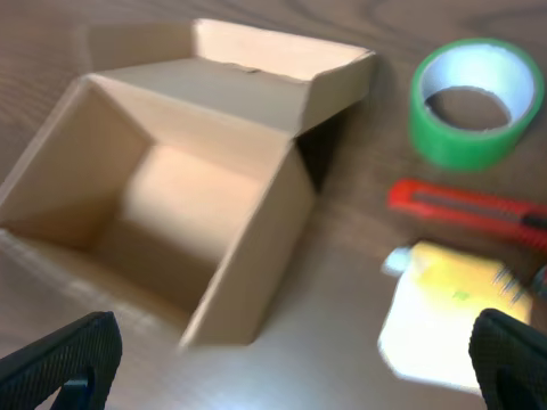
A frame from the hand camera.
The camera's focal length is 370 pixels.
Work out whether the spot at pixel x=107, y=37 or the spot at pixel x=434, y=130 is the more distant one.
The spot at pixel x=107, y=37 sits farther back.
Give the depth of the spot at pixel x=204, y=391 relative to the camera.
28.8 centimetres.
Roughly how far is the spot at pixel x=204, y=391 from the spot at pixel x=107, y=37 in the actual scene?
Somewhere around 29.6 centimetres.
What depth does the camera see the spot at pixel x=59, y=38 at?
Roughly 49.3 centimetres.
